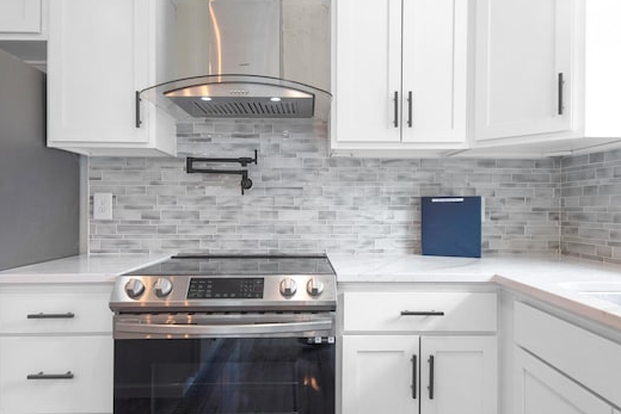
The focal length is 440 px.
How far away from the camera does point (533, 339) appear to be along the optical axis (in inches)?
54.3

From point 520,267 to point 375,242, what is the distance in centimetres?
73

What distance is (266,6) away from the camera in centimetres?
200

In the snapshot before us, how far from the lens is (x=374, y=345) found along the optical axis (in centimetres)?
162

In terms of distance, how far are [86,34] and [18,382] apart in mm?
1429

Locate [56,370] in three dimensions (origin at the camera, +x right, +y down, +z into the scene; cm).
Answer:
(-92, 60, 161)

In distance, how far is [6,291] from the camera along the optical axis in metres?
1.62

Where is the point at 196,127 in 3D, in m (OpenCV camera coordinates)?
(-0.59, -0.41, 2.30)

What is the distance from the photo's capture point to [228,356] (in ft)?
5.08

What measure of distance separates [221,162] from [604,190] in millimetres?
1805

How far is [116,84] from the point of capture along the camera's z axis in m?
1.96

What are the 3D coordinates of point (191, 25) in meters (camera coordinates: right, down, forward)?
(-0.60, -0.92, 2.29)

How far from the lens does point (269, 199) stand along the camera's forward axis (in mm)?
2303

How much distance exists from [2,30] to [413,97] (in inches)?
71.1

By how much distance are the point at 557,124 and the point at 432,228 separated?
78 cm

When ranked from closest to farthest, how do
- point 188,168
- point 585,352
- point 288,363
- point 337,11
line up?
1. point 585,352
2. point 288,363
3. point 337,11
4. point 188,168

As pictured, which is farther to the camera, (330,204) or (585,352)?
(330,204)

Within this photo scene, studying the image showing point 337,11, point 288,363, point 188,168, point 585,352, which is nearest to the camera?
point 585,352

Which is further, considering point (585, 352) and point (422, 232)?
point (422, 232)

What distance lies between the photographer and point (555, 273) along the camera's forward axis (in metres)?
1.64

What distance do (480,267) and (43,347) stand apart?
1.71 m

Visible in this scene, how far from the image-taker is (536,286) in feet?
4.33

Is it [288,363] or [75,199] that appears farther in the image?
[75,199]
